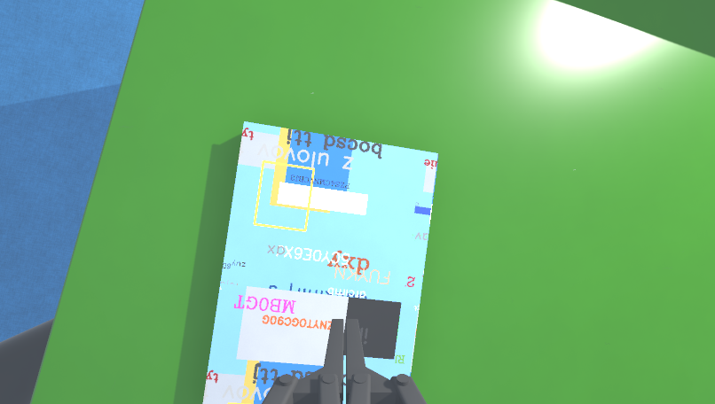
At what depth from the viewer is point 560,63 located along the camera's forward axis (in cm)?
35.6

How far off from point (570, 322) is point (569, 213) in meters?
0.096

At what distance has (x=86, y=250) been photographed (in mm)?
290

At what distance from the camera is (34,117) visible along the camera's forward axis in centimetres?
89.1

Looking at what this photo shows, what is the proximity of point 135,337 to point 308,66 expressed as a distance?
24.6 centimetres

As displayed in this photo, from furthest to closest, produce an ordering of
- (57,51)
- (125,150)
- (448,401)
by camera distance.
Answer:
1. (57,51)
2. (448,401)
3. (125,150)

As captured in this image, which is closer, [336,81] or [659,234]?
[336,81]

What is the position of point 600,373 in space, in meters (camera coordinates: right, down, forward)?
(0.216, 0.153, 0.356)

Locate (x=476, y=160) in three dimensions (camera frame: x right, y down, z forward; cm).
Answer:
(10.2, -3.5, 34.2)

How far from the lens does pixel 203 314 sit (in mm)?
303

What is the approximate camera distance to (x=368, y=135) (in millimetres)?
327

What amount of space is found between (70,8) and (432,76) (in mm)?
979

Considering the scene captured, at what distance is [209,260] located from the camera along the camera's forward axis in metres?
0.304

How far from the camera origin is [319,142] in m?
0.301

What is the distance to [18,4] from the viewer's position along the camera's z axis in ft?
2.923

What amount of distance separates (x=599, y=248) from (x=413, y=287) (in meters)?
0.181

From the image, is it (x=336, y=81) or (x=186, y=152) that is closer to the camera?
(x=186, y=152)

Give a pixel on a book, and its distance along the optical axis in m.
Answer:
(317, 260), 0.298 m
